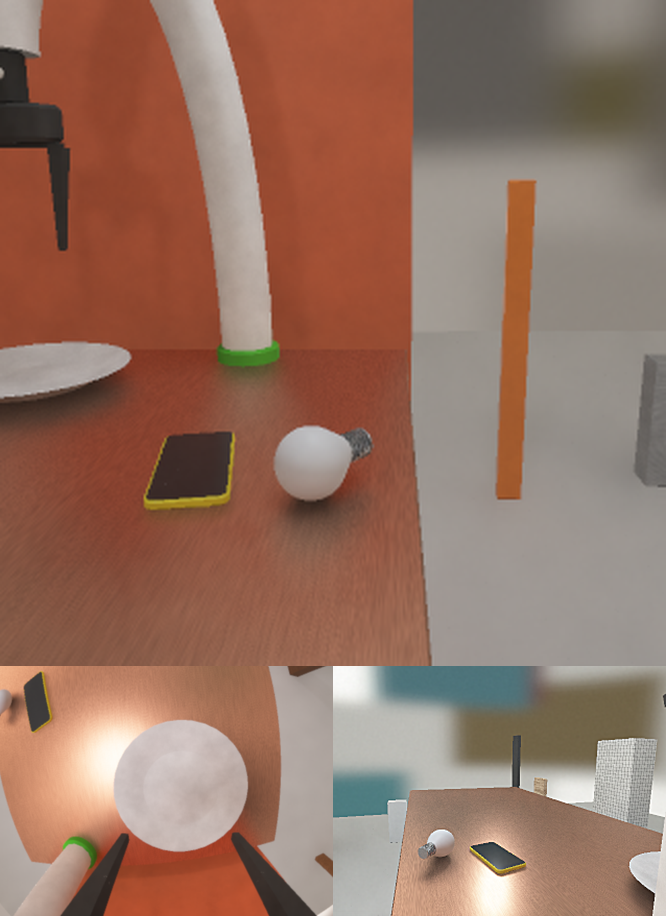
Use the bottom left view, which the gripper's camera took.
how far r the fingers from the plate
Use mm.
172 mm
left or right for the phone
left
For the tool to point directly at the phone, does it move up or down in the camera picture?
up
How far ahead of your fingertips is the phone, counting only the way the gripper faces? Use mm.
160 mm
